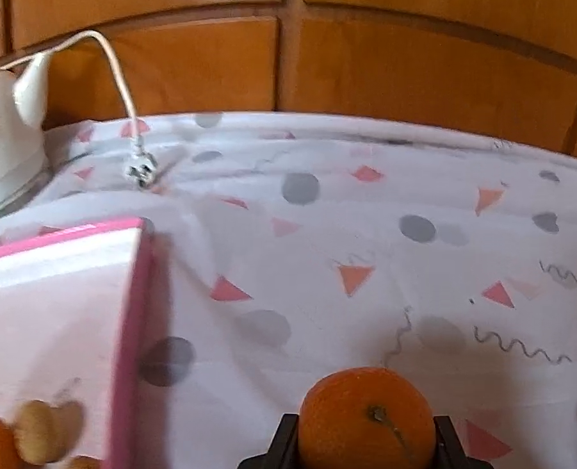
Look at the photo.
> Would you say pixel x=226, y=417 lies more than 9 cm from where the camera is?
yes
> How far is pixel x=337, y=63 from where the picture was taken?
42.7 cm
> I'd like the distance from the camera to pixel x=541, y=378.
18.3 cm
> Estimate the real-world distance between pixel x=296, y=446 and pixel x=194, y=363.
10.6 cm
